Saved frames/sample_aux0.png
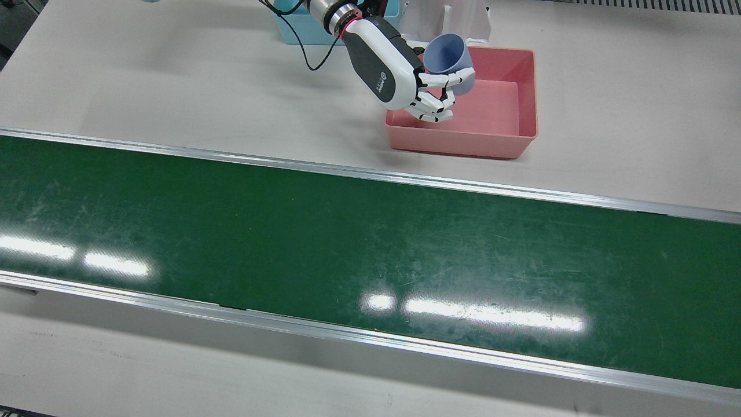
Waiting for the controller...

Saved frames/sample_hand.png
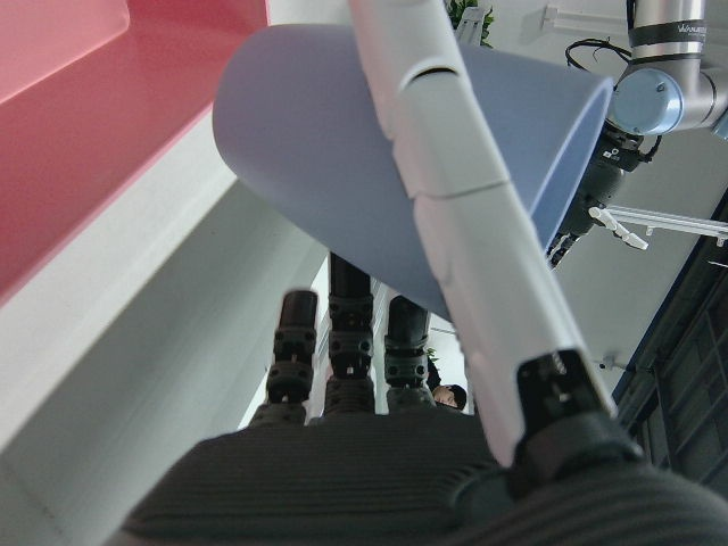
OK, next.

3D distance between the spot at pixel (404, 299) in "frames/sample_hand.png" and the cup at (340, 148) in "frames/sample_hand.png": 8.3 cm
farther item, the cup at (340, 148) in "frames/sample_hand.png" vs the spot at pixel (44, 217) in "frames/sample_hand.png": the spot at pixel (44, 217) in "frames/sample_hand.png"
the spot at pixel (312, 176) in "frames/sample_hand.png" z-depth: 13.2 cm
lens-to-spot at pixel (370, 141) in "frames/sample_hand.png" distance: 12.1 cm
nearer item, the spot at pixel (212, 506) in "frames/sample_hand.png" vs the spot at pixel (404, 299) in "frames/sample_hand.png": the spot at pixel (212, 506) in "frames/sample_hand.png"
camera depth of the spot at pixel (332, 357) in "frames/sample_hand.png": 20.1 cm
